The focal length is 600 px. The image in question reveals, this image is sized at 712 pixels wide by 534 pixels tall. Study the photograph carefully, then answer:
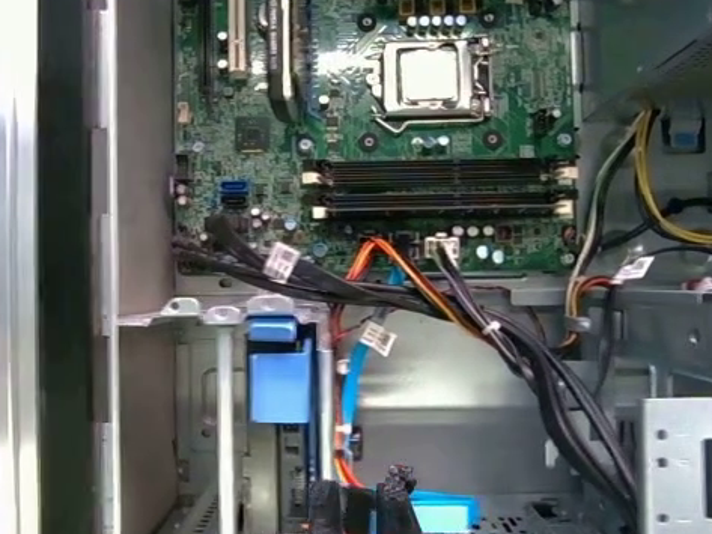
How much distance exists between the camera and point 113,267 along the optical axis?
0.213m

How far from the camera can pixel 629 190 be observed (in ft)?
1.223

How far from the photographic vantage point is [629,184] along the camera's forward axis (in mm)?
372

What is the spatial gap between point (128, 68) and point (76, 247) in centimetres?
12.5

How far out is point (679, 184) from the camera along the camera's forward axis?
14.89 inches

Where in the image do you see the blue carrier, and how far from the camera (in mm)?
[282,373], 222 mm

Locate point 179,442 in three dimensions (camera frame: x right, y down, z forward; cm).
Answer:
(-11.1, 11.1, 36.9)

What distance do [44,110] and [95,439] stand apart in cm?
12.0

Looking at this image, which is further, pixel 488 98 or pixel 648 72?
pixel 488 98

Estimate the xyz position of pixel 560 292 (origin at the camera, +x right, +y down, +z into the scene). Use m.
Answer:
(0.125, 0.016, 0.371)

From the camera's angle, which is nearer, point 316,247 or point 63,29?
point 63,29

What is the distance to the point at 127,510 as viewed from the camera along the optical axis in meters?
0.269

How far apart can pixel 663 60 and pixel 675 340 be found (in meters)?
0.129

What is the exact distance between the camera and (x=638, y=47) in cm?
30.6

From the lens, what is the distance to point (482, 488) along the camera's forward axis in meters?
0.377

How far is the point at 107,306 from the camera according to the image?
21.3 centimetres

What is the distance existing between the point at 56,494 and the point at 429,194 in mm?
247

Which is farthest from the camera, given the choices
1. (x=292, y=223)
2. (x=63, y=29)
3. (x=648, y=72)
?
(x=292, y=223)
